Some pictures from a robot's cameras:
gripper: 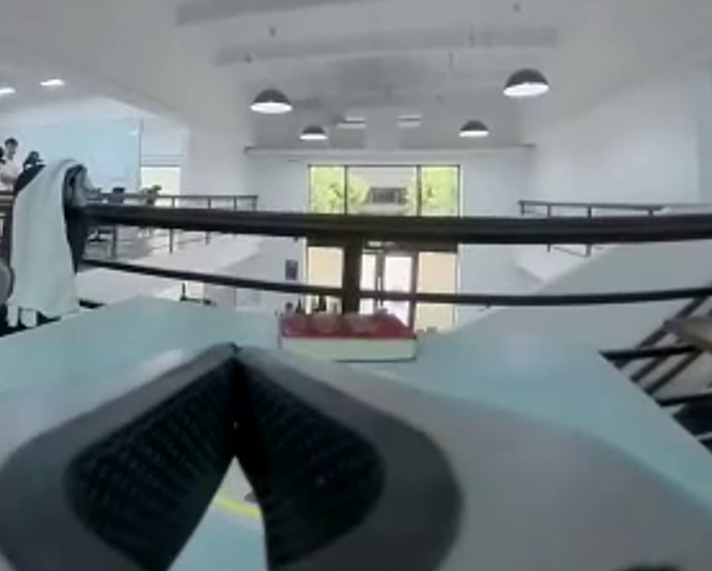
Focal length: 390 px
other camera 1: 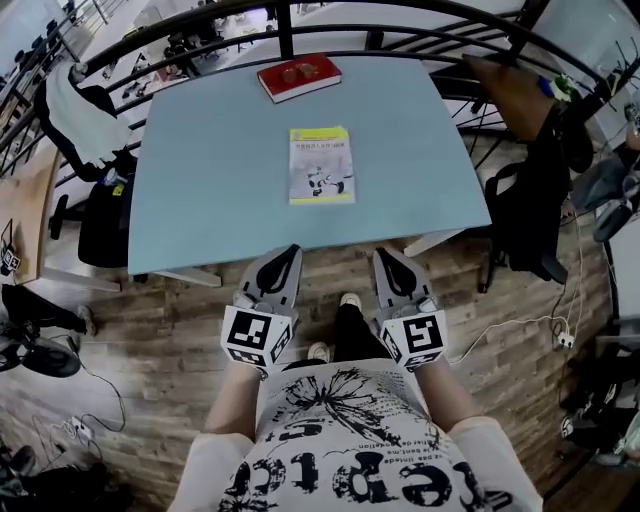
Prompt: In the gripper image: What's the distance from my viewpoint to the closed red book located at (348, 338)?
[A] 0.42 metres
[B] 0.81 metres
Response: B

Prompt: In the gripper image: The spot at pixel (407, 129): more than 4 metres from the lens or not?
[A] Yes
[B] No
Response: A

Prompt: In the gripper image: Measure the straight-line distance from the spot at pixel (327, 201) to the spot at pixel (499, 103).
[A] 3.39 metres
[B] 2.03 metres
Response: A

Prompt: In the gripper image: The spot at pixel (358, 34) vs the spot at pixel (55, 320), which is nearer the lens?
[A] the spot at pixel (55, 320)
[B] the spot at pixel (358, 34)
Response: A

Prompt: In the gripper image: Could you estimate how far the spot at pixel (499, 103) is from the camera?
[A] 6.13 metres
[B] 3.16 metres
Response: A

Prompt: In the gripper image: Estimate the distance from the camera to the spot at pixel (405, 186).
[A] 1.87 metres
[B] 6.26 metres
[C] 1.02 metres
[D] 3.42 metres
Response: B

